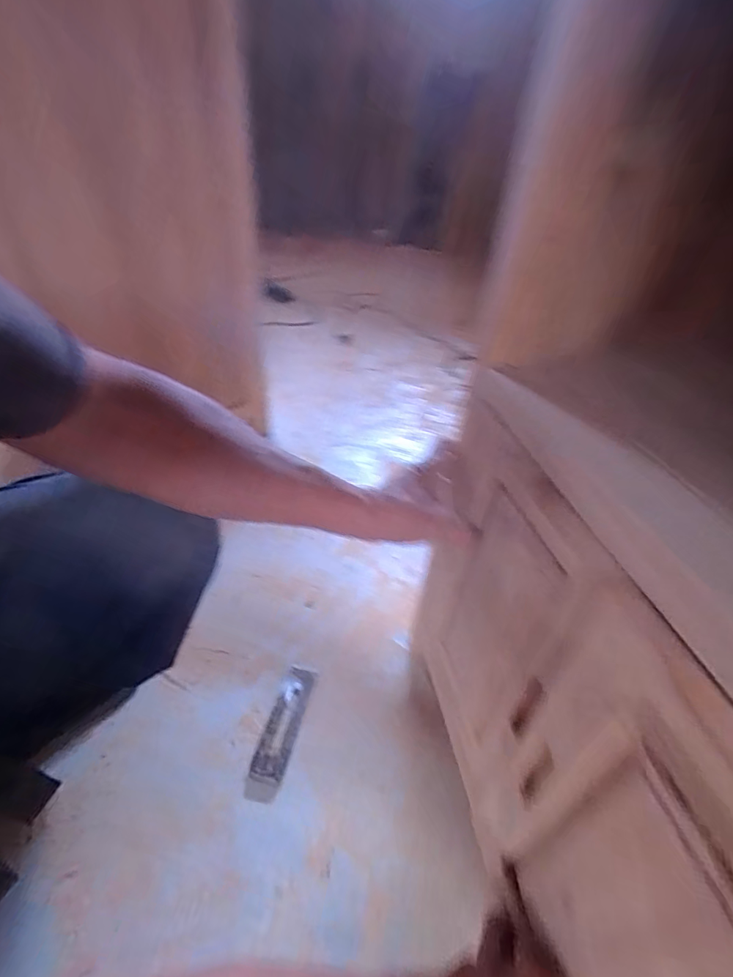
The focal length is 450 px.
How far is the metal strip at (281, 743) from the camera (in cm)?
58.8
